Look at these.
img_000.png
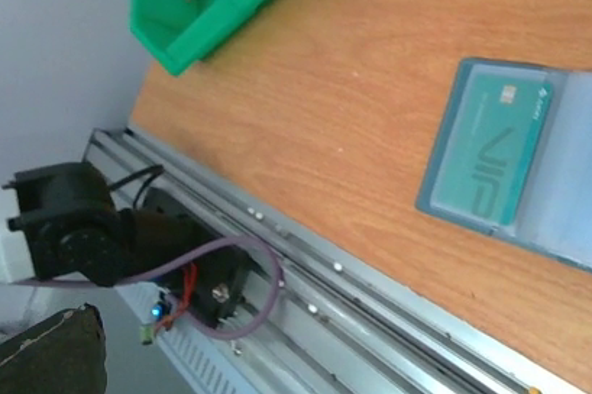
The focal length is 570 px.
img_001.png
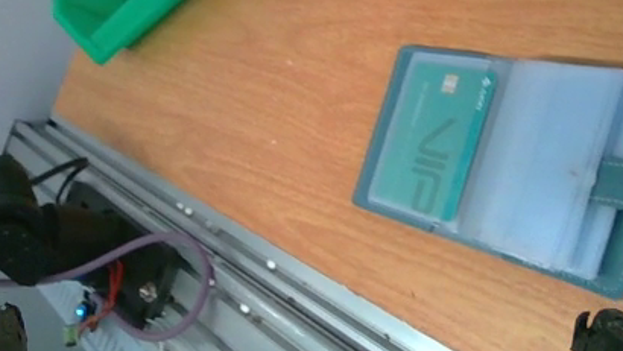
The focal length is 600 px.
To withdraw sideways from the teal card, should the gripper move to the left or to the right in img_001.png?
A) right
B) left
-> B) left
